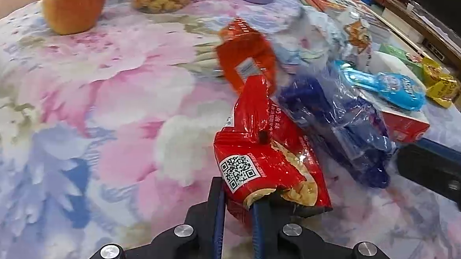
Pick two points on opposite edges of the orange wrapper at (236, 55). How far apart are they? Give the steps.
True size ~ 4.6 cm
Endpoints: (216, 56), (275, 54)
Size in pixels = sqrt((275 - 216)**2 + (56 - 54)**2) = 59 px
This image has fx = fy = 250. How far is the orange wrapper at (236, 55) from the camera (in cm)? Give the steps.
Depth = focal length * true size / size in pixels = 250 * 4.6 / 59 = 19.5 cm
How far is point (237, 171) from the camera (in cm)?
11.1
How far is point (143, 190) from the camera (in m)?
0.141
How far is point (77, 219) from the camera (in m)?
0.119
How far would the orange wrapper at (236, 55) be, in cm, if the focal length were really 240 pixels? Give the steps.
Depth = focal length * true size / size in pixels = 240 * 4.6 / 59 = 18.7 cm
